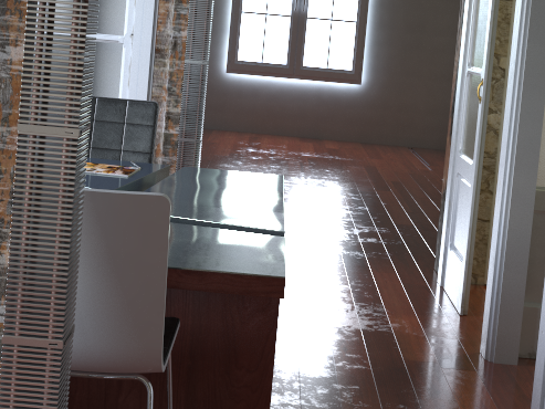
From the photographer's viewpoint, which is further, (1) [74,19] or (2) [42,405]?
(2) [42,405]

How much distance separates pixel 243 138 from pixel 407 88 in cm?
207

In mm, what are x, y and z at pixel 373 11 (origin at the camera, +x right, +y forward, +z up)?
(1176, 11257, 2244)

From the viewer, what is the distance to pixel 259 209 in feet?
11.4

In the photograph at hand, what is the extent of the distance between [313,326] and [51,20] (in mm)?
2873

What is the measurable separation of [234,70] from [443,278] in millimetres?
6465

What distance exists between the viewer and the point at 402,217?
7.15 metres

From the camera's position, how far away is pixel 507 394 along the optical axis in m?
3.82

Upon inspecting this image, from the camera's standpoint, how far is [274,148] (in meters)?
10.3

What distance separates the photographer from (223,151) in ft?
31.8

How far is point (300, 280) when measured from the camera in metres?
5.17

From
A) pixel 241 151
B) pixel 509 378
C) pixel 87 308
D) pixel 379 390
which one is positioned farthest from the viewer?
pixel 241 151

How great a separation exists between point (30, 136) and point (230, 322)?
1423mm

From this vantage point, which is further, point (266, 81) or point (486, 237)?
point (266, 81)

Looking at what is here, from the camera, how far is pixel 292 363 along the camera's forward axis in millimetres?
3938

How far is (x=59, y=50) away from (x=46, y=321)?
0.50 metres

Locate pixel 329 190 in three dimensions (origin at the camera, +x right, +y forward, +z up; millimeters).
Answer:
(466, 7994, 116)

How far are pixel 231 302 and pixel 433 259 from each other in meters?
3.04

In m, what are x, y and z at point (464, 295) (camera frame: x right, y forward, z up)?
(0.92, 4.78, -0.43)

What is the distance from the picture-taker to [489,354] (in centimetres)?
417

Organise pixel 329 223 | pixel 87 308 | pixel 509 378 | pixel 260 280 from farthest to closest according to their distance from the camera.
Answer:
1. pixel 329 223
2. pixel 509 378
3. pixel 260 280
4. pixel 87 308

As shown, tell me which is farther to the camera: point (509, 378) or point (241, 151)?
point (241, 151)

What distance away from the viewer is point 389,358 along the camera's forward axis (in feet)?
13.4
